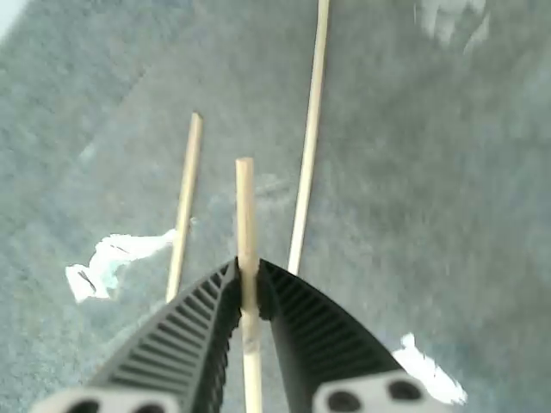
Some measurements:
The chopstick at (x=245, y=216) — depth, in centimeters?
Approx. 12.0 centimeters
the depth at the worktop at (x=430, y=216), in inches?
Approx. 7.9 inches
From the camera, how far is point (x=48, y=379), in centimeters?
Approx. 29.9 centimeters
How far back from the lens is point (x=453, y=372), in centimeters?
Approx. 21.9 centimeters
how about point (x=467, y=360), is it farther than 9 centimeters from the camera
Yes
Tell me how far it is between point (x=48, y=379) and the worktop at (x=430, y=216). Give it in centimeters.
Approx. 29.8 centimeters
